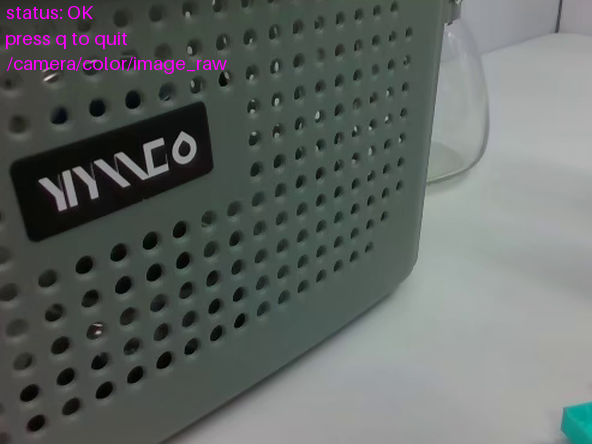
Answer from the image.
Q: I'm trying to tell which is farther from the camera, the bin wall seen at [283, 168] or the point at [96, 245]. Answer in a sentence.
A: Between the point at [96, 245] and the bin wall seen at [283, 168], the one that lies farther from the camera is the bin wall seen at [283, 168].
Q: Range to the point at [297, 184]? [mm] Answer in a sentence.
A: The estimated depth of the point at [297, 184] from the camera is 251 millimeters.
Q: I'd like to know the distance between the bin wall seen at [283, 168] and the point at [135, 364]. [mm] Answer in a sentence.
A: The bin wall seen at [283, 168] and the point at [135, 364] are 78 millimeters apart.
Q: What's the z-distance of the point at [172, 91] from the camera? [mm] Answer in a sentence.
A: In this image, the depth of the point at [172, 91] is roughly 199 millimeters.
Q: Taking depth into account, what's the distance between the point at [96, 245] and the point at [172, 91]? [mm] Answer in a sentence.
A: The 3D distance between the point at [96, 245] and the point at [172, 91] comes to 46 millimeters.
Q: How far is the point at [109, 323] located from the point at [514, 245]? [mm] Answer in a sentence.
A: A string stretched from the point at [109, 323] to the point at [514, 245] would measure 245 millimeters.
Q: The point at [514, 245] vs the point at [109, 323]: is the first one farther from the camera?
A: yes
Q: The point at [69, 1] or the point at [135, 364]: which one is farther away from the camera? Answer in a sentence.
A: Looking at the point at [69, 1] and the point at [135, 364], the one further back is the point at [135, 364].
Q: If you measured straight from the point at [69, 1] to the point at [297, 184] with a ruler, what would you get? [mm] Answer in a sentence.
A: The distance from the point at [69, 1] to the point at [297, 184] is 104 millimeters.
